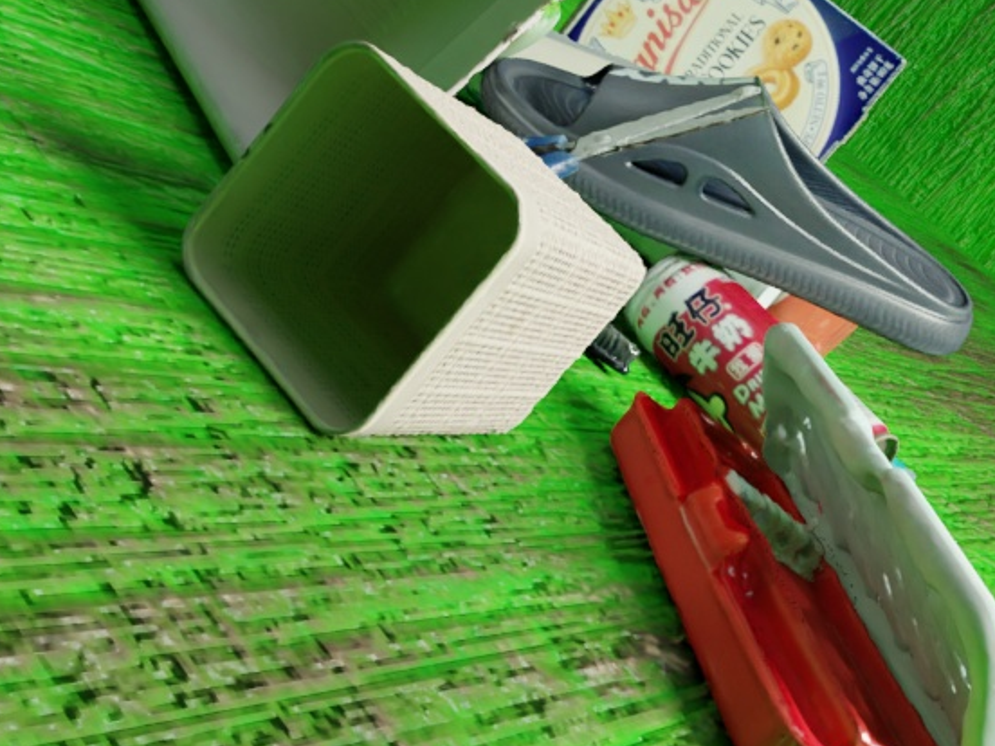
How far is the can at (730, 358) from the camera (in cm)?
75.5
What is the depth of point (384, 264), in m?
0.47
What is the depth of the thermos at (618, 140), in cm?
95.4
